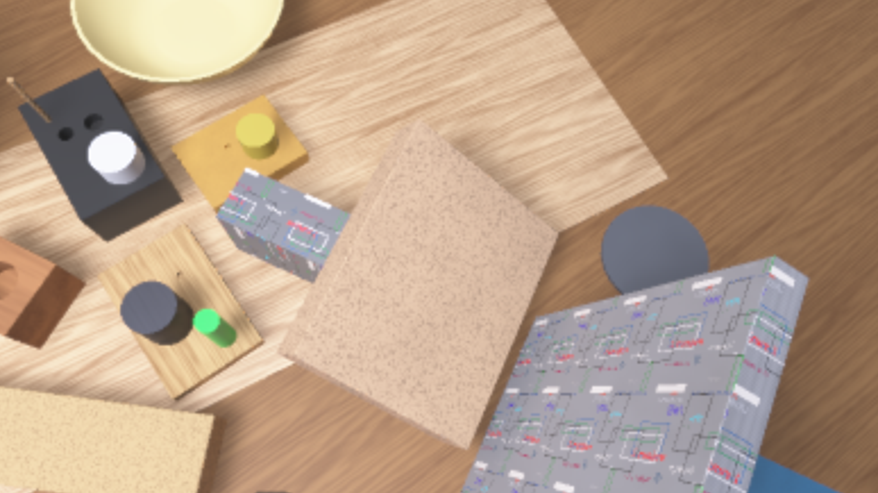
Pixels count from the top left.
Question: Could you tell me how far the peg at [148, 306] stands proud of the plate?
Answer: 4cm

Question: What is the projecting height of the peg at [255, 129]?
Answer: 2cm

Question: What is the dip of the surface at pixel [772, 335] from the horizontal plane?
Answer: 16°

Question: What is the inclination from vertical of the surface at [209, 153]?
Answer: 90°

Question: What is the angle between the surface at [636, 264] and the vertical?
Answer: 90°

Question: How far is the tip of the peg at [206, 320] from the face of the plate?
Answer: 5cm

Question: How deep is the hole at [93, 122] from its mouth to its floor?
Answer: 1cm

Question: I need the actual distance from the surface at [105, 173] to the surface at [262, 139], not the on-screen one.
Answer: 11cm

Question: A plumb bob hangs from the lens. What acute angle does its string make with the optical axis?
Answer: 21°

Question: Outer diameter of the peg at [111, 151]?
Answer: 3cm

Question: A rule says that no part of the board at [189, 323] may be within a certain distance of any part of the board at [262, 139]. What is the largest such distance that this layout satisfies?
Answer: 2cm

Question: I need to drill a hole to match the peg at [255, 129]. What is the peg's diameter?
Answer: 3cm

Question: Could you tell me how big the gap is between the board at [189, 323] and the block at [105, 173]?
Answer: 2cm

